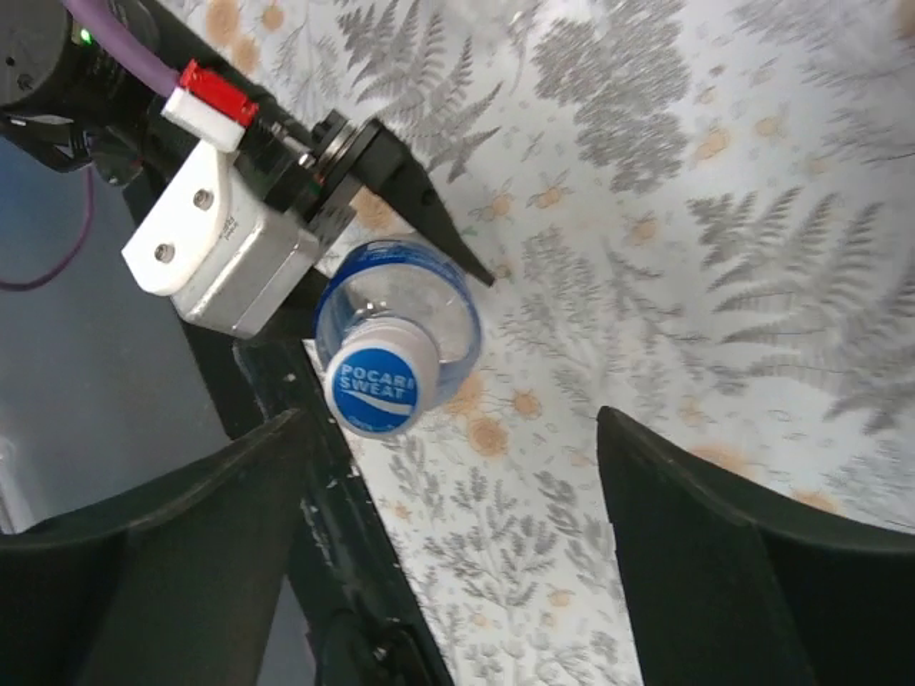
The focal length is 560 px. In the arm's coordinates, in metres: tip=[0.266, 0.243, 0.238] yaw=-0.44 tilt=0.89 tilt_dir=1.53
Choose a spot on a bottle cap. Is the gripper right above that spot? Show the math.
Bottle cap: at (382, 372)
Spot straight below the gripper: (611, 355)
Offset right in the image ≈ -0.019 m
Offset up in the image ≈ 0.013 m (as if seen from straight overhead; perspective puts the point's pixel below the landing spot)
Image right, in the arm's axes = (cos(yaw), sin(yaw)) = (cos(-0.44), sin(-0.44)) = (0.905, -0.426)
Image up, in the arm's axes = (-sin(yaw), cos(yaw)) = (0.426, 0.905)
Move = offset right × image right + offset up × image up = -0.019 × (0.905, -0.426) + 0.013 × (0.426, 0.905) = (-0.012, 0.020) m
New position = tip + move = (0.266, 0.243) + (-0.012, 0.020) = (0.254, 0.263) m
Distance to move = √((-0.012)² + 0.020²) = 0.023 m
Lined up (within 0.02 m)? 0.023 ≥ 0.02, so no
